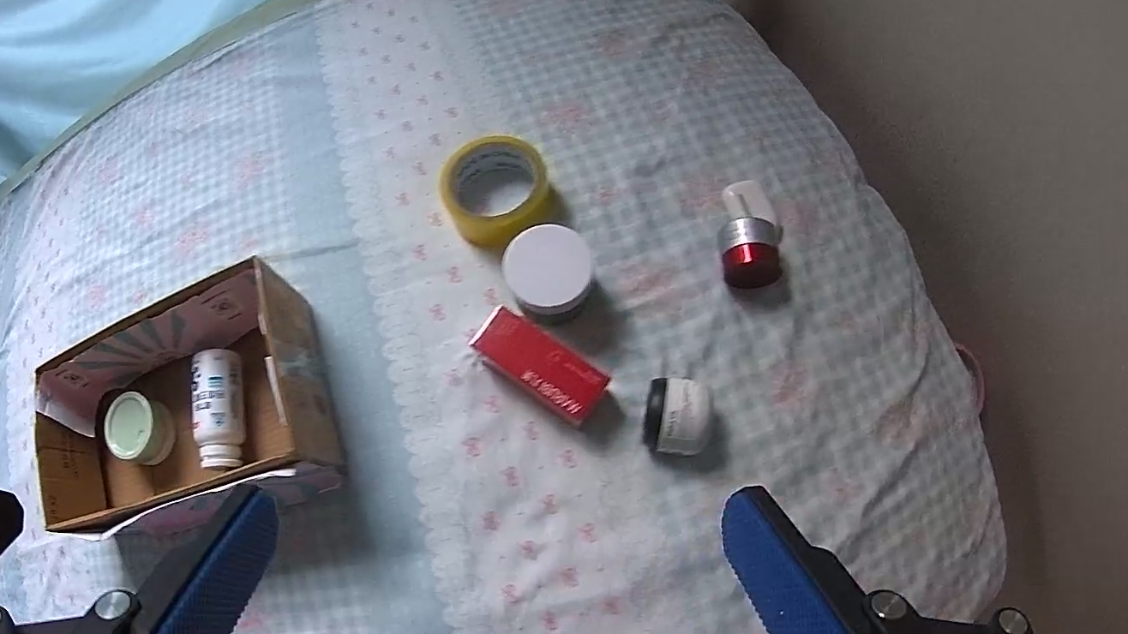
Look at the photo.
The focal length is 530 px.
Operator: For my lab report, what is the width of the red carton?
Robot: It's about 4.4 centimeters across.
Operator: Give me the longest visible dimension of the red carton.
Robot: I'd put the red carton at 10.5 centimeters.
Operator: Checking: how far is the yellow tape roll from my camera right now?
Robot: It's 46.8 centimeters away.
